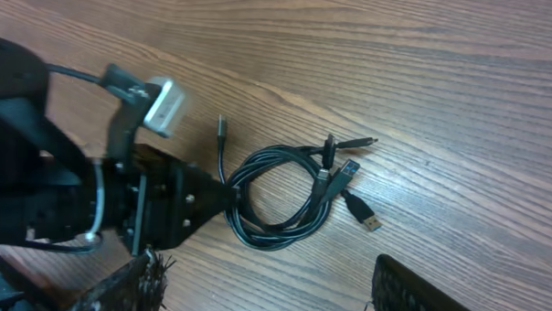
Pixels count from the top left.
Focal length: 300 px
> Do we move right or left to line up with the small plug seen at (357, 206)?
Right.
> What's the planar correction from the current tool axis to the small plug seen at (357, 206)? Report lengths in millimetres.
Right 84 millimeters; down 94 millimeters.
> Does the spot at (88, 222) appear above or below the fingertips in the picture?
Above.
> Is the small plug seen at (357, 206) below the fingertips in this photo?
No.
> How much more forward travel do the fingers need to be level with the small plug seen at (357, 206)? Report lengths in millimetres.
178 millimeters.
